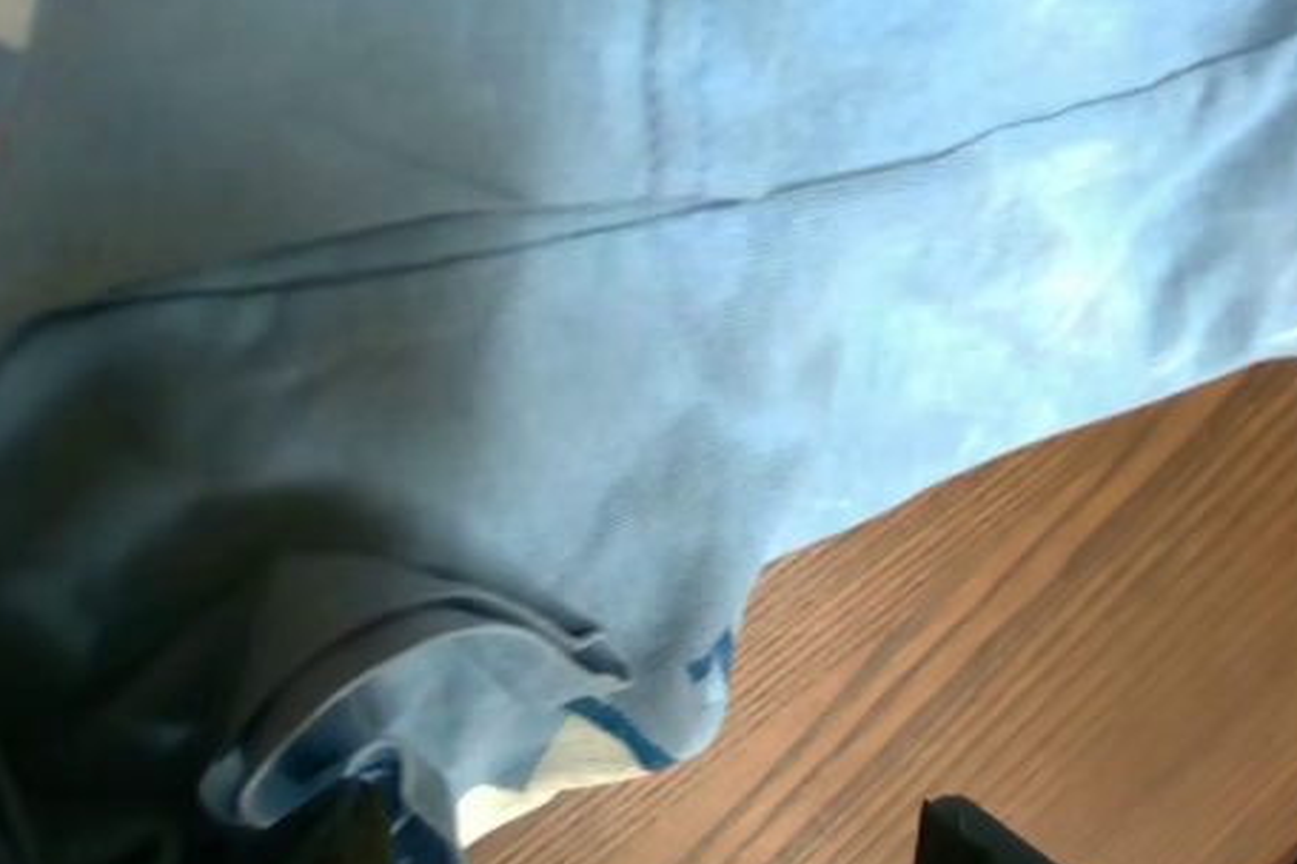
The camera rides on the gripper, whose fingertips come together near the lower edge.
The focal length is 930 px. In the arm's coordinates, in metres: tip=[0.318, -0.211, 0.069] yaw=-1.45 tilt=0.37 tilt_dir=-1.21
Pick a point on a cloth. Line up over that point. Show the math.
Cloth: pixel (309, 440)
Going straight down, the gripper lands at: (523, 591)
Error right in the picture ≈ -0.029 m
Error up in the picture ≈ 0.026 m
Picture right, in the arm's axes = (cos(yaw), sin(yaw)) = (cos(-1.45), sin(-1.45)) = (0.121, -0.993)
Picture up, in the arm's axes = (-sin(yaw), cos(yaw)) = (0.993, 0.121)
Move = error right × picture right + error up × picture up = -0.029 × (0.121, -0.993) + 0.026 × (0.993, 0.121) = (0.022, 0.032) m
New position = tip + move = (0.318, -0.211) + (0.022, 0.032) = (0.340, -0.179) m
Distance to move = √(0.022² + 0.032²) = 0.039 m
Already lined up (within 0.02 m)? 0.039 ≥ 0.02, so no
